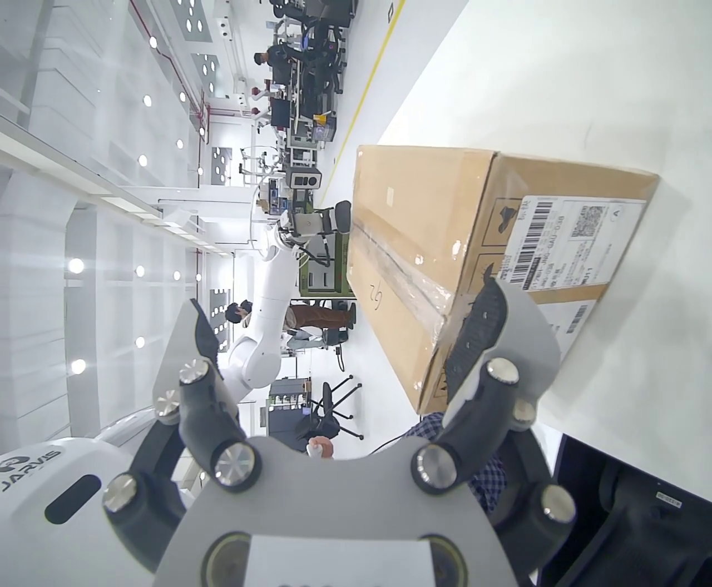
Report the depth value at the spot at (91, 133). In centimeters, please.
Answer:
356.9
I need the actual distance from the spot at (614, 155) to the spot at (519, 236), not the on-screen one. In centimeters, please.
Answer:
14.1
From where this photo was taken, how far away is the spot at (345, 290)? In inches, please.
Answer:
82.6
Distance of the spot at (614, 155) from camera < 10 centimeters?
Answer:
no
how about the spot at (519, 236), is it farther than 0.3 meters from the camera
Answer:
no
